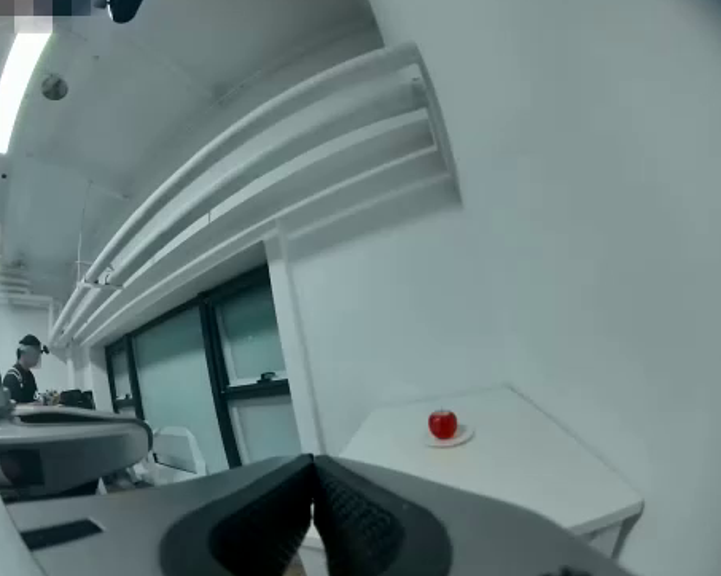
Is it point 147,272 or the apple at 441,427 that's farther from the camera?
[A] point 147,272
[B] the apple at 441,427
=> [A]
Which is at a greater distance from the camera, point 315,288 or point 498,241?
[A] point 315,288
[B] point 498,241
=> [A]
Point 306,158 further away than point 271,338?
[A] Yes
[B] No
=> [B]
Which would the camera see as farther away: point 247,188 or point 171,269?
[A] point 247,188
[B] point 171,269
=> [B]
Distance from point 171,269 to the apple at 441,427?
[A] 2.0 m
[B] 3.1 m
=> [A]
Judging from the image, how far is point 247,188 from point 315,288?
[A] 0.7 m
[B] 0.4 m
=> [A]
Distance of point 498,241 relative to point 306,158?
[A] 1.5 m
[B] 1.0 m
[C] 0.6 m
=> [B]
